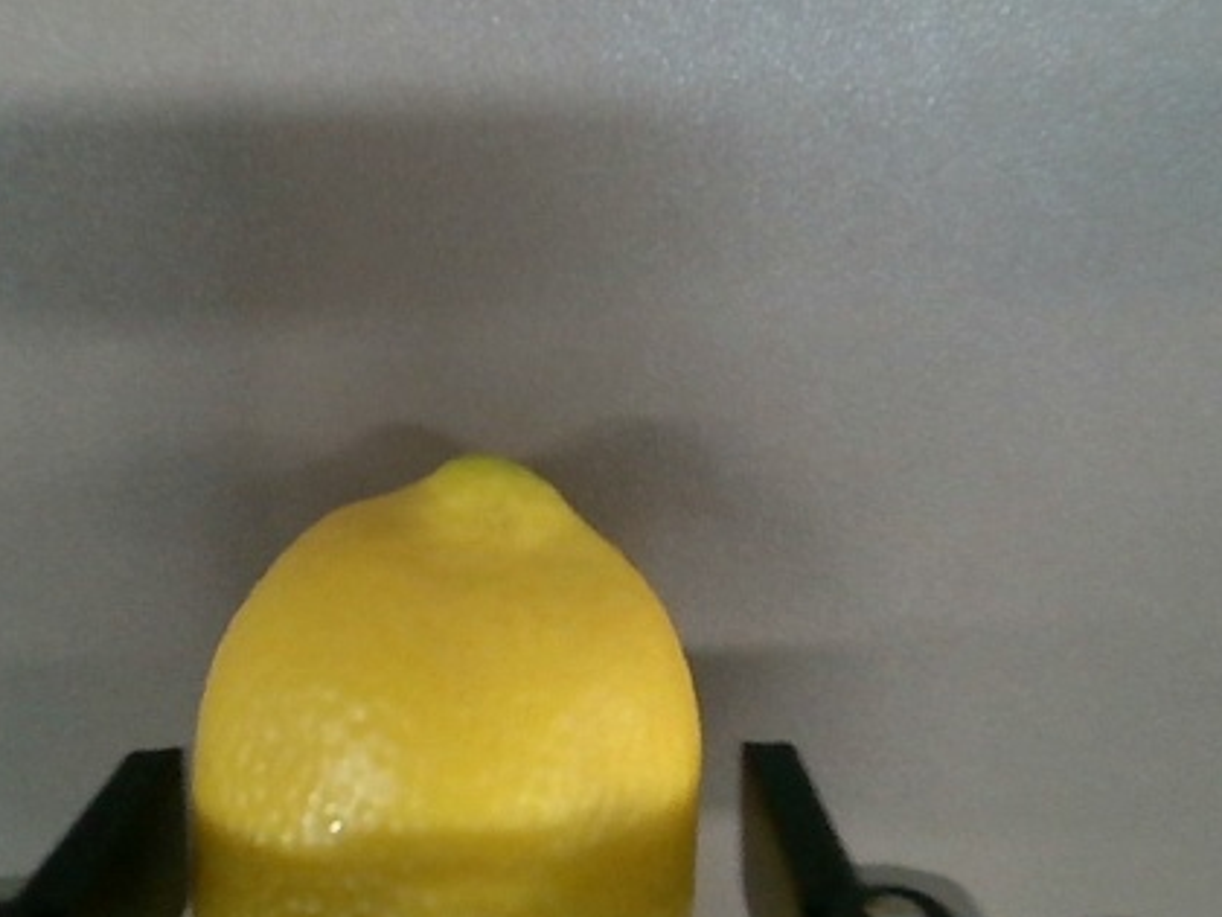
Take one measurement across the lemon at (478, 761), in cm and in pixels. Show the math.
Real size ≈ 6.1 cm
Endpoints: (193, 761), (699, 761)
Apparent size = 699 - 193 = 506 px
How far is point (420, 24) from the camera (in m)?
0.156
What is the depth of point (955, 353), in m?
0.166
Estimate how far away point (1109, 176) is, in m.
0.160
